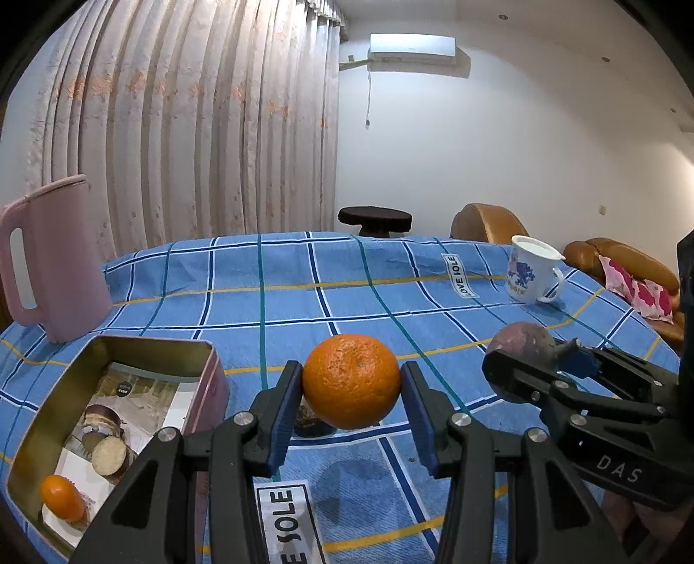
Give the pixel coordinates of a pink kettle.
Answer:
(52,256)

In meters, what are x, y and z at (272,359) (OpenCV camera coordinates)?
(-0.073, 0.058, 0.241)

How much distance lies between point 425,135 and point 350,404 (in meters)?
2.65

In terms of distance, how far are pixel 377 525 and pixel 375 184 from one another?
2.66m

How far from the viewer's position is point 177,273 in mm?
344

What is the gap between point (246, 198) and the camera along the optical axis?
1.39 metres

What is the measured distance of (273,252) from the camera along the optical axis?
38.5 cm

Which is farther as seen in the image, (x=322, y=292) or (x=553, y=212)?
(x=553, y=212)

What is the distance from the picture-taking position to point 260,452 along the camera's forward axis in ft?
0.21

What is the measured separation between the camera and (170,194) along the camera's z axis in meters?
0.94

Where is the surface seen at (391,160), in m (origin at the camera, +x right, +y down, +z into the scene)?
(0.404, -1.333, 2.302)

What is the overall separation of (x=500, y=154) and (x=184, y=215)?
8.401 feet

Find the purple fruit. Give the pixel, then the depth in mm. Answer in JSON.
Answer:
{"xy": [521, 343], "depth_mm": 122}

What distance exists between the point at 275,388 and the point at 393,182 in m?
2.62

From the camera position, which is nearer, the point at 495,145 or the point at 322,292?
the point at 322,292

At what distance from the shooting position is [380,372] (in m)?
0.11

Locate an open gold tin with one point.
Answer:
(204, 360)

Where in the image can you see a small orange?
[63,497]

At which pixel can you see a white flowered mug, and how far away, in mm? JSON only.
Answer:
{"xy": [531, 273], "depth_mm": 362}

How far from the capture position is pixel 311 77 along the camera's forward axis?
157.4cm

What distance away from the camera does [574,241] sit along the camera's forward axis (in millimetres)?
2030

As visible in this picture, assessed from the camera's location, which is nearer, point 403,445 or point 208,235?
point 403,445
